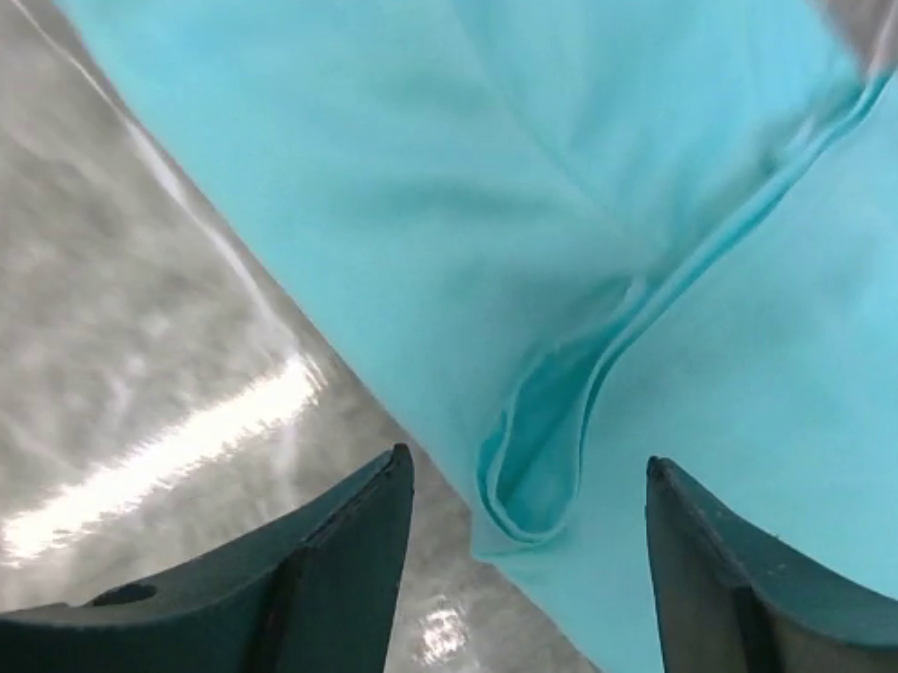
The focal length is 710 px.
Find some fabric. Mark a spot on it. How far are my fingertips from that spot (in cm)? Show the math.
Where the fingertips would meet: at (528, 470), depth: about 14.9 cm
Fabric: at (592, 199), depth: about 27.1 cm
Forward = object depth - fingertip depth = 27.1 - 14.9 = 12.2 cm
Right of the fingertips: about 2.0 cm
Down from the fingertips: about -8.9 cm
Distance = sqrt(forward^2 + right^2 + down^2) = sqrt(12.2^2 + 2.0^2 + (-8.9)^2) = 15.2 cm
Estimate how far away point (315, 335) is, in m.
0.249
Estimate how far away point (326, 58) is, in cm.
24.8
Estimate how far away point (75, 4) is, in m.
0.226
